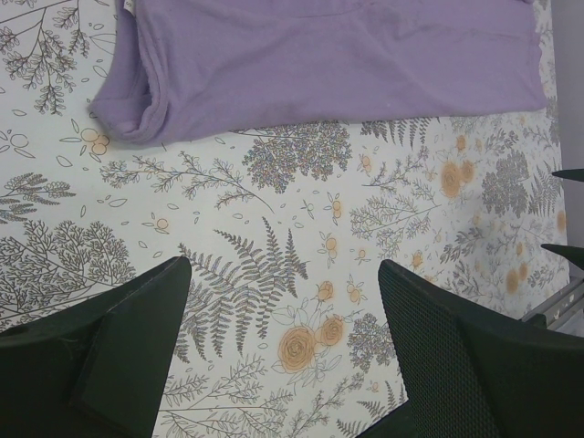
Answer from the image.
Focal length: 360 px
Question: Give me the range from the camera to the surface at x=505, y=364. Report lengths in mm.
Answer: 63 millimetres

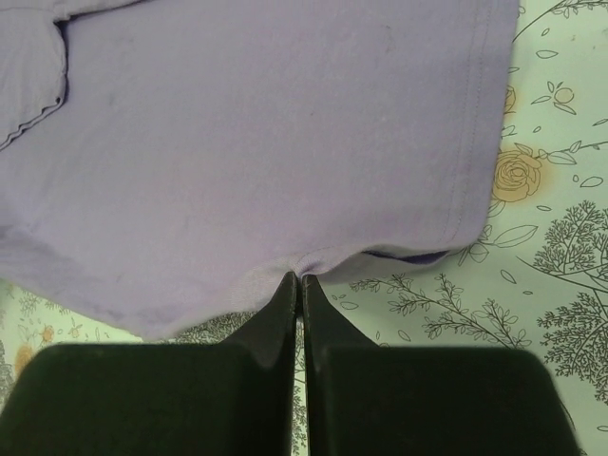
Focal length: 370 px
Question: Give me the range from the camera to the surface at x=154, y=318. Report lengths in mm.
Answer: 301 millimetres

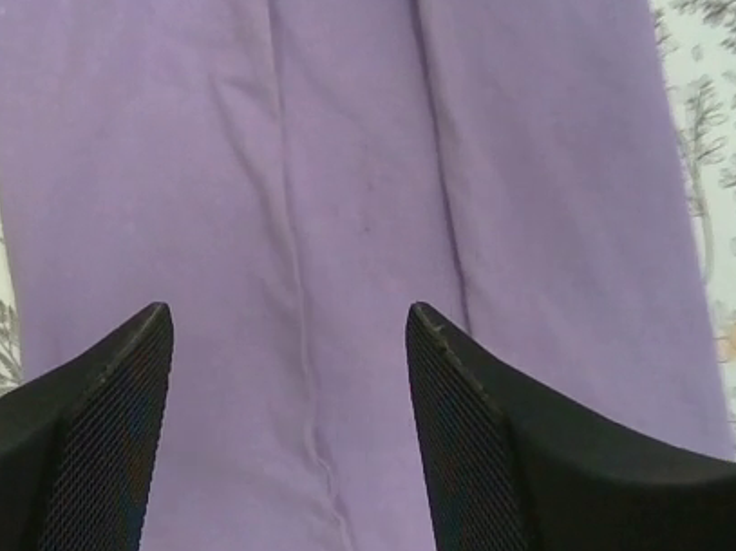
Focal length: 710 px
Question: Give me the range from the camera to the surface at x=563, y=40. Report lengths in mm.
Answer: 269 millimetres

